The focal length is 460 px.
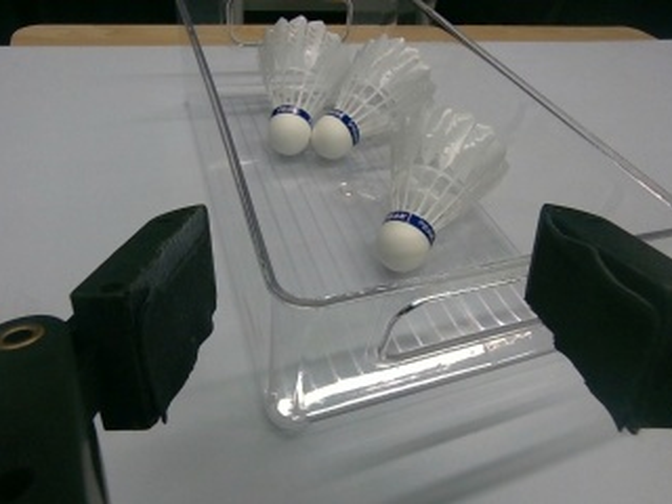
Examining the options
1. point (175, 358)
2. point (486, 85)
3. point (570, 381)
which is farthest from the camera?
point (486, 85)

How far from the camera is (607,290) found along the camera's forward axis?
8.0 centimetres

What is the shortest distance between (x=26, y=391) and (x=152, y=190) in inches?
8.14

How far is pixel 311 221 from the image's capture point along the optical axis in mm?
245

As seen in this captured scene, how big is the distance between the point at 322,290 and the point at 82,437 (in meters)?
0.16

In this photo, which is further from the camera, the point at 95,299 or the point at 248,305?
the point at 248,305

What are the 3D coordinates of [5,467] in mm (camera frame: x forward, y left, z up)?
(49, 35, -23)

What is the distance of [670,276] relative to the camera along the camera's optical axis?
0.07 meters

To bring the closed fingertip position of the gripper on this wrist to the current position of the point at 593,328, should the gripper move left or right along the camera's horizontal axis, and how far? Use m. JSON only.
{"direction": "right", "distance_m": 0.037}

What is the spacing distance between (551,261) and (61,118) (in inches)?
11.90

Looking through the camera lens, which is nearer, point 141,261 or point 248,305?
point 141,261

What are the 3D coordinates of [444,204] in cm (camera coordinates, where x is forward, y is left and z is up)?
(21.6, -5.1, 2.2)

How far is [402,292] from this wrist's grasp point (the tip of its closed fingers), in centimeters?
1.3

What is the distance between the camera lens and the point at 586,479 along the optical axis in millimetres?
167

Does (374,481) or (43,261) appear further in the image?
(43,261)

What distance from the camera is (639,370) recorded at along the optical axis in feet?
0.24

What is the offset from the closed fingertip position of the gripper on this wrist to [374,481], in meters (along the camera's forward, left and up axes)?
(0.046, -0.003, -0.078)

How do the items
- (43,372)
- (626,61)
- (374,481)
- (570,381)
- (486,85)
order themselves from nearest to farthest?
(43,372) → (374,481) → (570,381) → (486,85) → (626,61)

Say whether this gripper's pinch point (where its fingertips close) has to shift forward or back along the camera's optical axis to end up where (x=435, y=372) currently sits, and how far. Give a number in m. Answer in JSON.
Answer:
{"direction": "forward", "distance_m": 0.079}

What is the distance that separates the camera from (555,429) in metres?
0.18

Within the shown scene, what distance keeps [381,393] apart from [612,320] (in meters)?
0.12

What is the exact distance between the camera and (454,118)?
22.3cm

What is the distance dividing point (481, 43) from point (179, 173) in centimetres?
38.1

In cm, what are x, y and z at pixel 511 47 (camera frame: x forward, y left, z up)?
(49.2, -19.1, 22.3)

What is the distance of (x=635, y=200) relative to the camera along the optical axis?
0.586 feet

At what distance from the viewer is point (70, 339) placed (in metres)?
0.07
